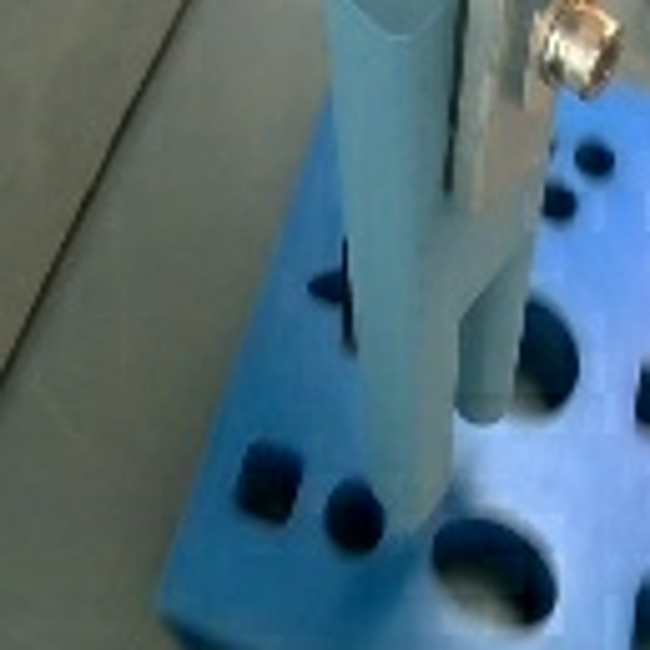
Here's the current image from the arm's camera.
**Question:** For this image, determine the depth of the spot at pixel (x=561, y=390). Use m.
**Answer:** The camera is 0.339m from the spot at pixel (x=561, y=390).

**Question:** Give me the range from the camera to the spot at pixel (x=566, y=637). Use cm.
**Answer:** It's about 26.9cm away.

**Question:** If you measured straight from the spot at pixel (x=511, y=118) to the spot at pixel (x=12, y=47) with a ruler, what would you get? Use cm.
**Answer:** About 31.6cm apart.

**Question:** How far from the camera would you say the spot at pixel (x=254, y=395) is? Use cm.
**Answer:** I'd estimate 30.8cm.

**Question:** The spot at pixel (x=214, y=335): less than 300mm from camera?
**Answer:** no

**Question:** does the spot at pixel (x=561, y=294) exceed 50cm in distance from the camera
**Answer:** no

